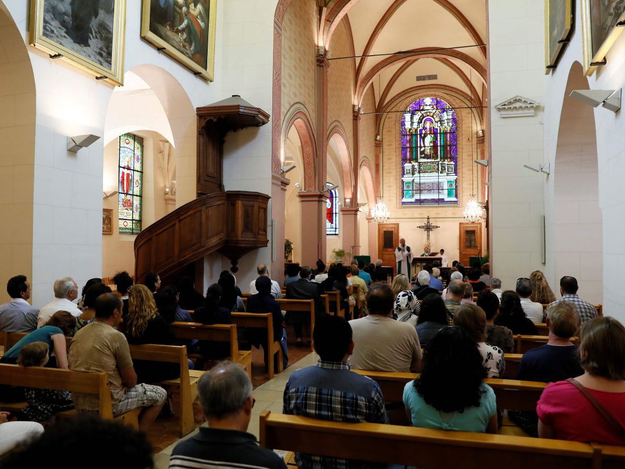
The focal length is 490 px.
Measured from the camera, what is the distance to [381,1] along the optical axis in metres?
16.0

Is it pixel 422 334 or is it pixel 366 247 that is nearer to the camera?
pixel 422 334

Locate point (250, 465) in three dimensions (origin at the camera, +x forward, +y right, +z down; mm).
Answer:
(1451, -185, 687)

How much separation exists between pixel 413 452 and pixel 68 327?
8.63 ft

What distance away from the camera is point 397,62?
63.6 ft

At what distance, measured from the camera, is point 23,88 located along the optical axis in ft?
19.1

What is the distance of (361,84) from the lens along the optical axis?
61.1ft

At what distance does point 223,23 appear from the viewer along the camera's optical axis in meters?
10.4

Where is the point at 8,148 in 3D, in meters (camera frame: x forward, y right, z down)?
(5.88, -3.67, -1.03)

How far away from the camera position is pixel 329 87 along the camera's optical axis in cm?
1447

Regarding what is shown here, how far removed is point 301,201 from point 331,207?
8.86 meters

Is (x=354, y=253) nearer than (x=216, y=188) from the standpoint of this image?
No

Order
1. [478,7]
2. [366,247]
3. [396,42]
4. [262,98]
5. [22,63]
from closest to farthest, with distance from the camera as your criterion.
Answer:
[22,63]
[262,98]
[478,7]
[396,42]
[366,247]

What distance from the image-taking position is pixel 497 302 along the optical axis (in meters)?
3.66

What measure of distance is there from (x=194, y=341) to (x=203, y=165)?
5.38 metres

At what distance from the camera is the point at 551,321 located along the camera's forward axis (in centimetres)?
266

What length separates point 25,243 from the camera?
5.77m

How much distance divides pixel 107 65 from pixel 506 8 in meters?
7.43

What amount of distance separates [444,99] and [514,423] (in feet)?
71.2

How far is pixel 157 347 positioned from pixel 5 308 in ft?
5.56

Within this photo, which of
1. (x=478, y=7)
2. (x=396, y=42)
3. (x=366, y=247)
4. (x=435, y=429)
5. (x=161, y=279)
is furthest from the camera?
(x=366, y=247)

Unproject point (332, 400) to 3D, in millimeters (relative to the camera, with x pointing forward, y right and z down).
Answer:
(2119, 86, 724)

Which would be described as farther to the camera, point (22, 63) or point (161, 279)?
point (161, 279)
